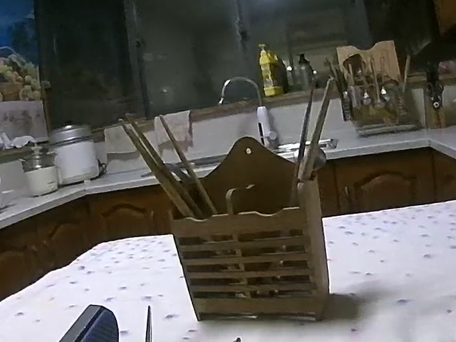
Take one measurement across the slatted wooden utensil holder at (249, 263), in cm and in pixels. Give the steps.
Physical span ≈ 18.7 cm
Opposite edges: (237, 142), (258, 316)
Span in pixels = sqrt((258 - 237)^2 + (316 - 142)^2) = 175 px
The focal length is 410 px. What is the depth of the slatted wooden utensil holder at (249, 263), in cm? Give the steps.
Depth = focal length * physical span / span in pixels = 410 * 18.7 / 175 = 43.8 cm
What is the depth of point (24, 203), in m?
1.436
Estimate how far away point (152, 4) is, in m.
2.176
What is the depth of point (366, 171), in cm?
144.2
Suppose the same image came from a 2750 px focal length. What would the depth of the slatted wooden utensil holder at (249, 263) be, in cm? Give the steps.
Depth = focal length * physical span / span in pixels = 2750 * 18.7 / 175 = 293.9 cm
